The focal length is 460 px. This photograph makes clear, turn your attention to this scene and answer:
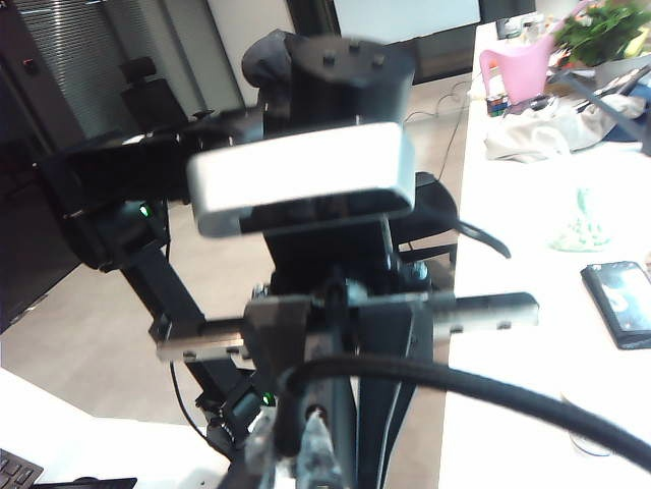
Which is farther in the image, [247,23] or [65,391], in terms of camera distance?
[247,23]

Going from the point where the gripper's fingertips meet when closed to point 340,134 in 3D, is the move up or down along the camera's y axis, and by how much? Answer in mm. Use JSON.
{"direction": "up", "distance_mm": 72}

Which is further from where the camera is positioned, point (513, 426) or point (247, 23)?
point (247, 23)

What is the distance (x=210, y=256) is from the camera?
9.776 ft

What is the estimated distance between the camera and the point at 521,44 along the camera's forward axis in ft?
5.35

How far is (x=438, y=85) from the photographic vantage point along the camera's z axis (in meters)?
5.06

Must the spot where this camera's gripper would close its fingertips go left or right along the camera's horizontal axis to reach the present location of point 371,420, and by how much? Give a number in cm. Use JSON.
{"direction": "right", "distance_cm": 2.4}

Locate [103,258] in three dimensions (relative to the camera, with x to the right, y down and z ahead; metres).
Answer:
(-0.223, 0.015, 0.455)

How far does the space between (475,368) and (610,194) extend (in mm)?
557

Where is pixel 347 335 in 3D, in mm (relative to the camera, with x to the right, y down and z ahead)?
(7, 39, 194)

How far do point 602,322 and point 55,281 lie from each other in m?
3.61

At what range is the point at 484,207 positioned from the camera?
106.9 centimetres

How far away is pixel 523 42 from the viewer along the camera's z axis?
1804mm

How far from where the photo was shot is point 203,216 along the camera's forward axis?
0.489 ft

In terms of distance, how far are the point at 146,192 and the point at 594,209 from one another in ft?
2.43

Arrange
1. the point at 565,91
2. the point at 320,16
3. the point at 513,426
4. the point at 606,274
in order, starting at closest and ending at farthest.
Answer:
the point at 513,426, the point at 606,274, the point at 565,91, the point at 320,16

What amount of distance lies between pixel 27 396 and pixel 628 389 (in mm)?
865

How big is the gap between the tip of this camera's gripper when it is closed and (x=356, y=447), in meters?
0.08

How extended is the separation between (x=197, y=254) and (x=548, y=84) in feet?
7.54

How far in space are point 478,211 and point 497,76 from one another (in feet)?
2.73

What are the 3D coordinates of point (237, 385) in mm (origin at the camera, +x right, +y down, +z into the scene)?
(-110, 167, 544)

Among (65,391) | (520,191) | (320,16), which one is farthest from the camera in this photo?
(320,16)

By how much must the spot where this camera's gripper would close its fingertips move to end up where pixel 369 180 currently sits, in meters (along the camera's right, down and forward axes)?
(0.021, -0.056, 0.047)

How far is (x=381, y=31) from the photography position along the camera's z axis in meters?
4.40

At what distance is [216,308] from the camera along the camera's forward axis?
2.41m

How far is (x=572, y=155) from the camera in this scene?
3.838ft

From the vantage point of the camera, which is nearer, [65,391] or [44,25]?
[65,391]
